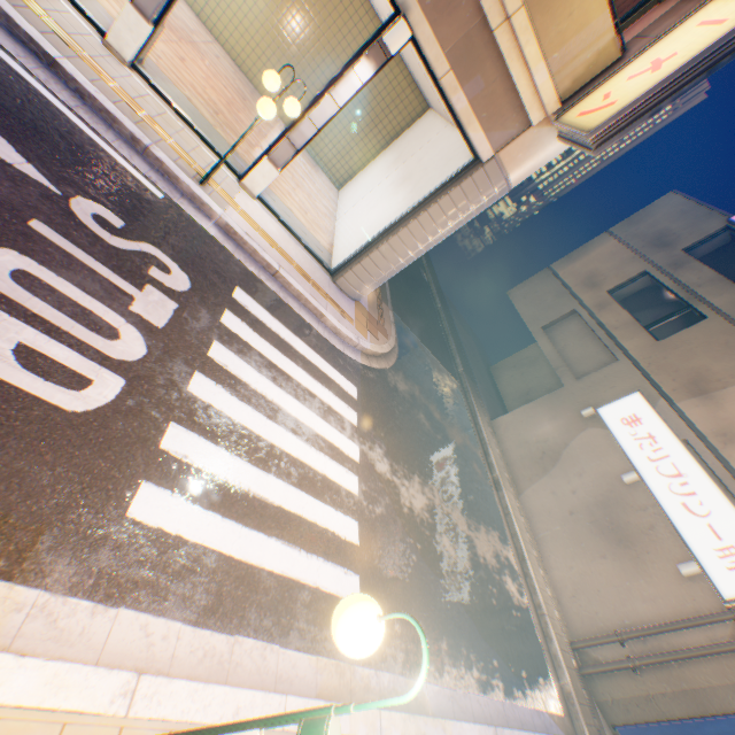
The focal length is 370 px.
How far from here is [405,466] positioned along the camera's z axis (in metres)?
7.91

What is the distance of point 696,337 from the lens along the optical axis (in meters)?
12.8

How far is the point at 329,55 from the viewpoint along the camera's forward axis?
39.9 ft

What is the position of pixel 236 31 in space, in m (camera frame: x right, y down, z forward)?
(-4.19, -10.70, 11.70)

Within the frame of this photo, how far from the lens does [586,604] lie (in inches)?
411

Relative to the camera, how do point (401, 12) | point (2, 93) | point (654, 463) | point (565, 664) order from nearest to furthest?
point (2, 93), point (401, 12), point (565, 664), point (654, 463)

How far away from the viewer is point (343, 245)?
1030 cm

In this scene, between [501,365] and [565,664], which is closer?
[565,664]

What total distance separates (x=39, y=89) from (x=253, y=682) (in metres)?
7.51

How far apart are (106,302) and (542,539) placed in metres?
13.5

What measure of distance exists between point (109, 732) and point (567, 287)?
2027 centimetres

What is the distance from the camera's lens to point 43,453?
293 centimetres

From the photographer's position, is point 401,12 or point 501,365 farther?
point 501,365

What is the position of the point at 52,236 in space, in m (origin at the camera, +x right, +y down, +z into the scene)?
(-3.39, -1.42, 3.96)

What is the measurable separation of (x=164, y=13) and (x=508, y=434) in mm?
15634

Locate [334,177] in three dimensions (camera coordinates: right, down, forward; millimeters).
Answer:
(-1297, -7532, 14562)

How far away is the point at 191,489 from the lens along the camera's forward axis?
12.4 feet

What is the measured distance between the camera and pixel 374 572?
17.7 feet

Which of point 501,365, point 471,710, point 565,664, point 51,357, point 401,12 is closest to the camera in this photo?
point 51,357

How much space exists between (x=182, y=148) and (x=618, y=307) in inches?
651

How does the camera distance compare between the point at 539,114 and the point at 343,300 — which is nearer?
the point at 539,114

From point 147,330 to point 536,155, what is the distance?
796cm

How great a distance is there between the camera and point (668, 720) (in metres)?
8.59
